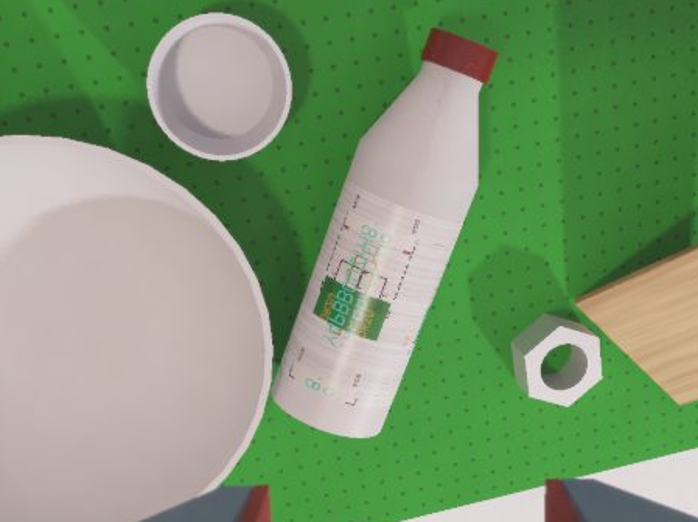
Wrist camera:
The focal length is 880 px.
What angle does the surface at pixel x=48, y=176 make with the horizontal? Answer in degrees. 49 deg
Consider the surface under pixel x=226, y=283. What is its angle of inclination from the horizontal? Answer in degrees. 57 deg
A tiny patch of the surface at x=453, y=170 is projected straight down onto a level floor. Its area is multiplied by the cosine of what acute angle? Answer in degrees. 27 deg
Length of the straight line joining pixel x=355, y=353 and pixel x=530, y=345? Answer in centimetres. 10 centimetres
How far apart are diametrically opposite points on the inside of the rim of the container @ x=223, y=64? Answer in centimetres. 5 centimetres
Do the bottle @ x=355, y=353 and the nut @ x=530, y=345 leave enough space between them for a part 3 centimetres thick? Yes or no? yes
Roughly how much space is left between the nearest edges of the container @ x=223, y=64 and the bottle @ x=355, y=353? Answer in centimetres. 3 centimetres
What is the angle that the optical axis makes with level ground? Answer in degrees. 72 deg
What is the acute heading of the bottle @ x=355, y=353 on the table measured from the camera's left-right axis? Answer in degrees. 70 deg
